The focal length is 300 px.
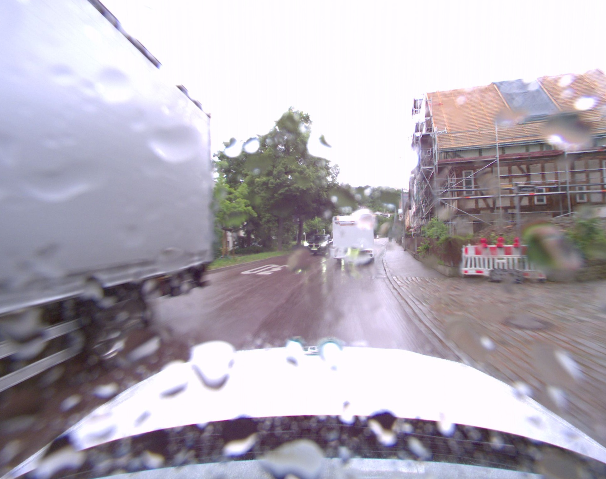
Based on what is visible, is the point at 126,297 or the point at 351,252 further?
the point at 351,252

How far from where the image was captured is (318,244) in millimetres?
24020

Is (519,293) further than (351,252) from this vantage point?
No

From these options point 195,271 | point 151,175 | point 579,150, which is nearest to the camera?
point 151,175

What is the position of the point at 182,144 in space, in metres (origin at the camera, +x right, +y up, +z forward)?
(-2.00, 1.56, 5.01)

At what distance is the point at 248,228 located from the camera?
36385mm

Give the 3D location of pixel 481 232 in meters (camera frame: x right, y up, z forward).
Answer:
(7.15, 0.29, 11.79)

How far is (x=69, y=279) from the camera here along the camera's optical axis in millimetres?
2765

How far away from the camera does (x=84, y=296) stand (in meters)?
3.13

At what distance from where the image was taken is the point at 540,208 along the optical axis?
52.9 feet

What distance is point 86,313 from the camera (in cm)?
310

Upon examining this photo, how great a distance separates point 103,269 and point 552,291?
8843mm

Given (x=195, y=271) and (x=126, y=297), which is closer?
(x=126, y=297)

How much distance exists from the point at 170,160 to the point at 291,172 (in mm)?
23669

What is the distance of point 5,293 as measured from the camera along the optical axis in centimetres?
236

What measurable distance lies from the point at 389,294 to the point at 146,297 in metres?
5.62

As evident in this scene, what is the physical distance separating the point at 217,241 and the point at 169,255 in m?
1.94

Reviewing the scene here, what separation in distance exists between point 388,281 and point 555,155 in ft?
43.2

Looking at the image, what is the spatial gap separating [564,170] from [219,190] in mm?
18702

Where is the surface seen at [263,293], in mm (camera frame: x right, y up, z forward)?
(-1072, -1441, 8237)

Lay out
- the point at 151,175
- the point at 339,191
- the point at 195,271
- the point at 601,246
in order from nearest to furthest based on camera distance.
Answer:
the point at 151,175 < the point at 195,271 < the point at 601,246 < the point at 339,191

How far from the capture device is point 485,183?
16956 millimetres

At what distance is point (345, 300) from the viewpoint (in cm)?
1572
